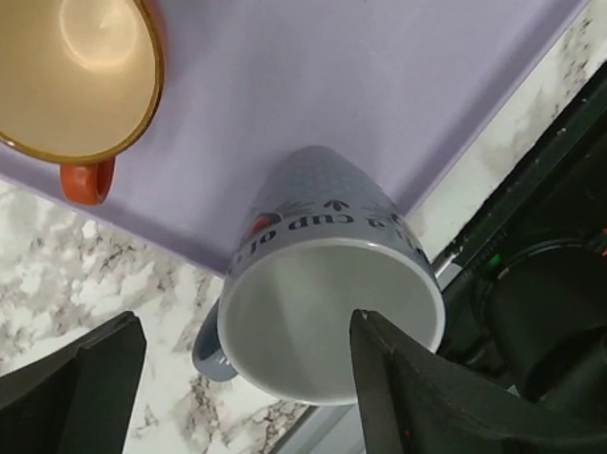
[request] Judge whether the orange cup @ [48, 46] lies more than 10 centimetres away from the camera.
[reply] yes
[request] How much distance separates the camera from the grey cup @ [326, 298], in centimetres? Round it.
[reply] That's 19 centimetres.
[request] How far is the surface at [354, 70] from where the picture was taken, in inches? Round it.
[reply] 8 inches, roughly.
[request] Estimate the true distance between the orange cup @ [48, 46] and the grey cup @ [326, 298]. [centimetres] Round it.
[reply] Around 13 centimetres, point to point.
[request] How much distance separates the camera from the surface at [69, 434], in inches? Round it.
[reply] Its depth is about 4 inches.
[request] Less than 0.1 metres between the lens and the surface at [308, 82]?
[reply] no
